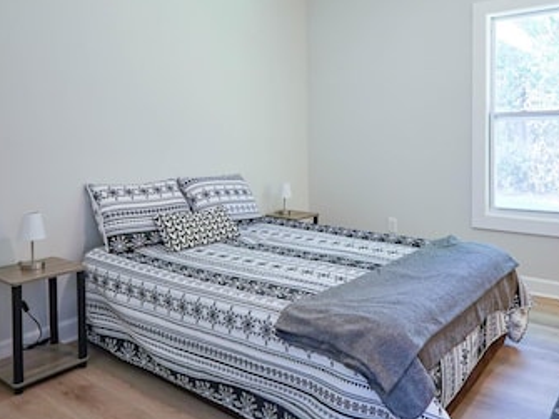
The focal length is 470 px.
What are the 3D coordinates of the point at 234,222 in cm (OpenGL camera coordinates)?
(-30, -8, -334)

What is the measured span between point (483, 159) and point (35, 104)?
302 centimetres

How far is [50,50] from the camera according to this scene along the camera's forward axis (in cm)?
266

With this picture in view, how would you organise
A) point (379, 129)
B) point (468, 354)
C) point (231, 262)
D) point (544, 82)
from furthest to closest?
point (379, 129), point (544, 82), point (231, 262), point (468, 354)

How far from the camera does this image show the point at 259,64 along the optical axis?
3.96 m

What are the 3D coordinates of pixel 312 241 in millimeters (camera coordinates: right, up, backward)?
(218, -185, -2942)

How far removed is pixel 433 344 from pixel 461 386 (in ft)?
1.68

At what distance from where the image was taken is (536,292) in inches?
133

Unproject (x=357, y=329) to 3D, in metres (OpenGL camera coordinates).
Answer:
(0.28, -0.40, -1.65)

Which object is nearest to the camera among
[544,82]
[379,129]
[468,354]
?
[468,354]

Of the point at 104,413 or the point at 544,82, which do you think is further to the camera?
the point at 544,82

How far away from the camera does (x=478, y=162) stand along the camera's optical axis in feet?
11.5

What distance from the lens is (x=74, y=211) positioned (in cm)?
287

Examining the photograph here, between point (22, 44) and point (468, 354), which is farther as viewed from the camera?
point (22, 44)

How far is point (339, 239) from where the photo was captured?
2943mm

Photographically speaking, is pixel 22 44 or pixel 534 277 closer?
pixel 22 44

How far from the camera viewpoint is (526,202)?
3.42 meters

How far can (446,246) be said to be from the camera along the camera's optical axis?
2.55 m

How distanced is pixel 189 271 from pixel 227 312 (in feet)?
1.53

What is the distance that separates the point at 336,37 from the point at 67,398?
3.41 m

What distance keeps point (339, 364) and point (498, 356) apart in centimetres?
131

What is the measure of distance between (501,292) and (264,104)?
8.19ft

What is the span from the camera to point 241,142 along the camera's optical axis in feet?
12.7
